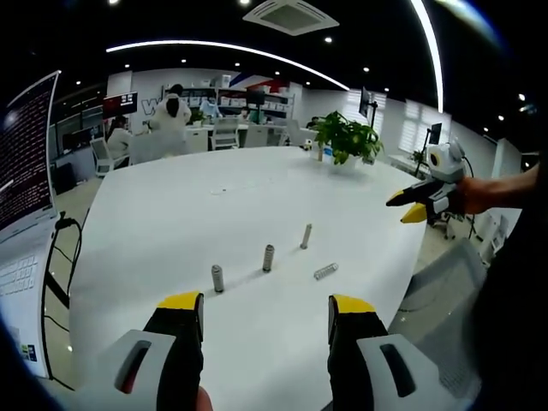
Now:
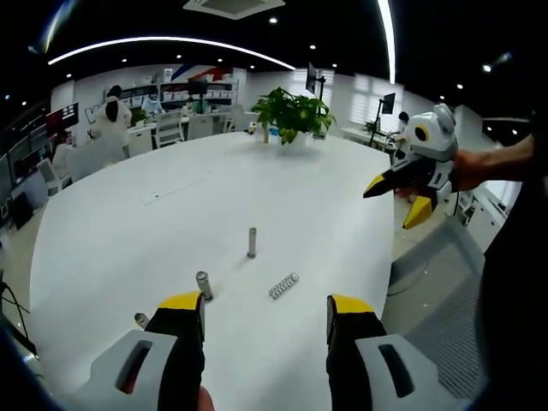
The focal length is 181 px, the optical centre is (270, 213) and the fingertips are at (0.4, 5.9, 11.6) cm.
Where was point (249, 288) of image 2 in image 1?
[299, 269]
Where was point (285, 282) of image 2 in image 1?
[327, 268]
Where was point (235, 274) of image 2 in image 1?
[289, 257]
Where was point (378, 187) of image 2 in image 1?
[398, 199]
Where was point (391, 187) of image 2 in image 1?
[409, 201]
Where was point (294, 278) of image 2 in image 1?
[334, 267]
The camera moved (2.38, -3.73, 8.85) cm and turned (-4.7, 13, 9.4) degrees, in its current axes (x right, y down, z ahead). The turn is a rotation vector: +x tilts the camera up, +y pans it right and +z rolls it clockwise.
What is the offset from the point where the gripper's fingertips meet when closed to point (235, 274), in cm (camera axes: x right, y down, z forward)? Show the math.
In image 1: (289, 257)
Lens distortion: small
With the camera's turn undone = (289, 257) rotated by (4.7, -13, -9.4) degrees = (254, 241)
Parallax in y = 241 − 274 = -33 px
Pixels from centre = 241 − 213 = 28 px
Depth = (focal length × move down − pixels from centre × move ahead) ÷ parallax = (181 × (-3.73) − 28 × 8.85) ÷ (-33) = (-675.13 − 247.8) ÷ (-33) = -922.93 ÷ (-33) = 28.0 cm
Right of the camera ≈ -5.7 cm
Down from the camera ≈ 9.9 cm
Offset = (right, down, depth) − fingertips = (-5.7, 9.9, 28.0) − (0.4, 5.9, 11.6) = (-6.1, 4.0, 16.4) cm
If I closed now, would that point be between the fingertips? no
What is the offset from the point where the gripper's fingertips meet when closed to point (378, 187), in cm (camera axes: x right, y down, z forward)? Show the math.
In image 1: (398, 199)
Lens distortion: too large to triangulate
Depth by eye ≈ 24.9 cm
Right of the camera ≈ 17.1 cm
Down from the camera ≈ -4.1 cm
Offset = (right, down, depth) − fingertips = (17.1, -4.1, 24.9) − (0.4, 5.9, 11.6) = (16.7, -10.0, 13.3) cm
If I closed now, would that point be between the fingertips? no
